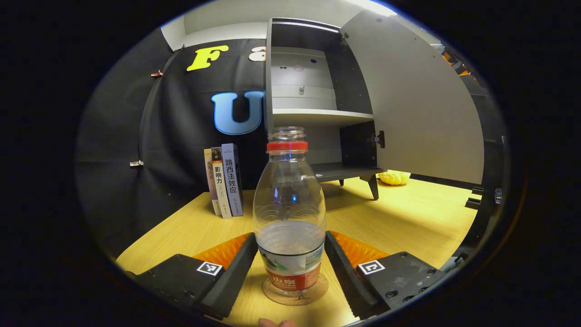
Prompt: What's the z-distance of the point at x=233, y=98 from the camera?
Response: 75.3 centimetres

Prompt: Now determine: the point at x=394, y=239 or the point at x=211, y=195, which is farther from the camera?
Response: the point at x=211, y=195

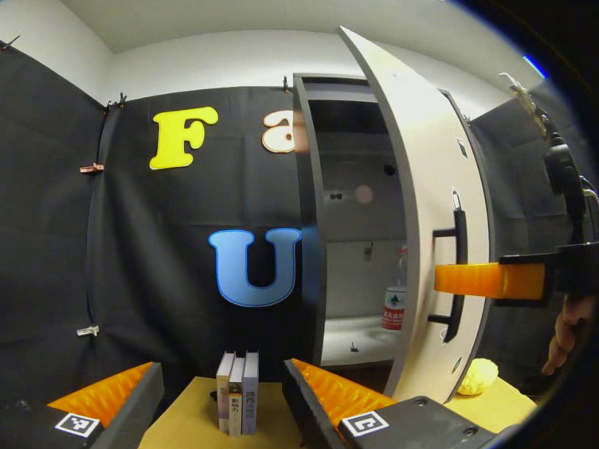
Prompt: What's the z-distance of the point at x=157, y=325 from the camera?
Response: 82.1 centimetres

Prompt: Now determine: the point at x=392, y=276 or the point at x=350, y=357, which is farther from the camera?
Response: the point at x=392, y=276

